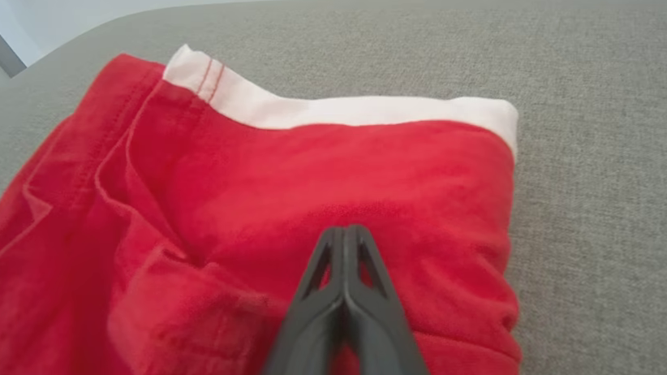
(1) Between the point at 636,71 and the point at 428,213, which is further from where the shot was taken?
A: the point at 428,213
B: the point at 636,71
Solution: B: the point at 636,71
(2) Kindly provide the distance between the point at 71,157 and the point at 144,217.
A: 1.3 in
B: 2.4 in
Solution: A: 1.3 in
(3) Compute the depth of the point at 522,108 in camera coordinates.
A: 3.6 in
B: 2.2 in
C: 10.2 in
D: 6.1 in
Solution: D: 6.1 in
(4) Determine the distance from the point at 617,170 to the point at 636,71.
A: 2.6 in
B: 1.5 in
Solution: A: 2.6 in
